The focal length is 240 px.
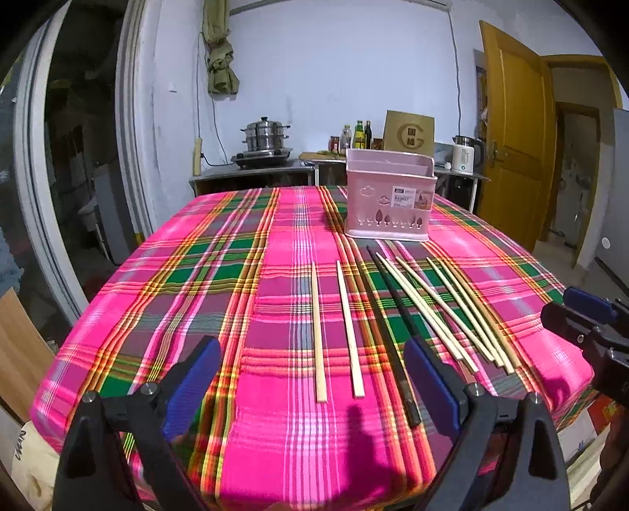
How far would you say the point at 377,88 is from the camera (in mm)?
1302

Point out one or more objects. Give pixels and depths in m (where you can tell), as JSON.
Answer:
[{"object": "yellow door", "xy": [515, 138]}, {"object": "chopsticks", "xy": [350, 329], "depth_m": 0.217}, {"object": "pink basket", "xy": [389, 201], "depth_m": 0.353}, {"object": "plaid tablecloth", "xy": [220, 275], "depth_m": 0.299}, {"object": "steel steamer pot", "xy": [266, 136], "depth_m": 1.262}]

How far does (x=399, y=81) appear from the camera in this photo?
1.247m

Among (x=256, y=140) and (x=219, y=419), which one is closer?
(x=219, y=419)

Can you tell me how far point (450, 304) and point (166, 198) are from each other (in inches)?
50.06

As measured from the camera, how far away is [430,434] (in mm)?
124

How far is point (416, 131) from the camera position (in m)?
1.071

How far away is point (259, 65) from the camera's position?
1.233m

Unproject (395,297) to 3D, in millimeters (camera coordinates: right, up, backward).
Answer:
(92, -30, -252)

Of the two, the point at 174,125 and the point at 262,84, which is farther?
the point at 262,84

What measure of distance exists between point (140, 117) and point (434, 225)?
1.290m

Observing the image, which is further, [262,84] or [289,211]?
[262,84]

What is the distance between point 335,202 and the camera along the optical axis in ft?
1.852

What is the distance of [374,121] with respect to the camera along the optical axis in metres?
1.437

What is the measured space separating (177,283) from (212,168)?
4.551 feet

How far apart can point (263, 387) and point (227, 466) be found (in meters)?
0.069

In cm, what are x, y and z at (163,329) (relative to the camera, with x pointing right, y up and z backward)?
(-15.2, -6.1, -21.1)

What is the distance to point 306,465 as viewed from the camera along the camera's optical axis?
11.4 cm
